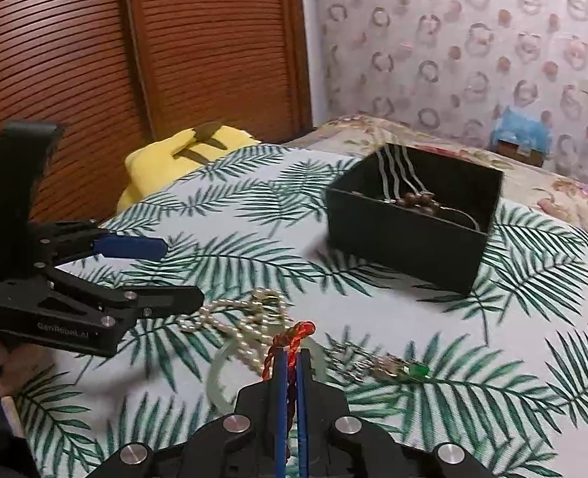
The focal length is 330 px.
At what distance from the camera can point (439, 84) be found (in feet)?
5.84

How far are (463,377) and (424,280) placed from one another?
3.42 inches

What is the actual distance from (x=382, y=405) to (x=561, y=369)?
5.15 inches

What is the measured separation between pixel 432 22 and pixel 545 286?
2.05 m

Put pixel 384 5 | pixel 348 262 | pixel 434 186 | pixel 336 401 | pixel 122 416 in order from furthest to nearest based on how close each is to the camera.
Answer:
pixel 384 5
pixel 434 186
pixel 348 262
pixel 122 416
pixel 336 401

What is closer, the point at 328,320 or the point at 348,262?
the point at 328,320

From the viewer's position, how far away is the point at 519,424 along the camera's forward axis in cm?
13.1

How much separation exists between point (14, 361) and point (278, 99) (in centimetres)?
134.2

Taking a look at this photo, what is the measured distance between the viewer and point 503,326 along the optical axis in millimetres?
190

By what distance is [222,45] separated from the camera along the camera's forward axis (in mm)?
985

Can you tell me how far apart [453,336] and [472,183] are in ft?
0.54

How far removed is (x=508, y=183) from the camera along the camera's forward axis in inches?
38.93

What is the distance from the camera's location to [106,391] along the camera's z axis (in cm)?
17.6

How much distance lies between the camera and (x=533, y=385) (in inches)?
5.86

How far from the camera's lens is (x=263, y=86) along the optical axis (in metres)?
1.21

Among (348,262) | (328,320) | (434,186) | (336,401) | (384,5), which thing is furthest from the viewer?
(384,5)

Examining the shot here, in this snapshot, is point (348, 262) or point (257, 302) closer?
point (257, 302)

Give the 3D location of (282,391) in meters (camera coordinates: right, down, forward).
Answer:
(-0.003, 0.045, 0.090)

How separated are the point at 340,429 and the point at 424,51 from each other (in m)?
2.22

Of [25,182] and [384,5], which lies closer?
[25,182]

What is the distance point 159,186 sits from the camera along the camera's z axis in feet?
2.03

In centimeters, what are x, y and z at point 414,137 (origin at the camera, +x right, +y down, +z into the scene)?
(52.7, -45.9, 133.9)

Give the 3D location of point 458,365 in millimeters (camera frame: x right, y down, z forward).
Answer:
(101, 74, 172)
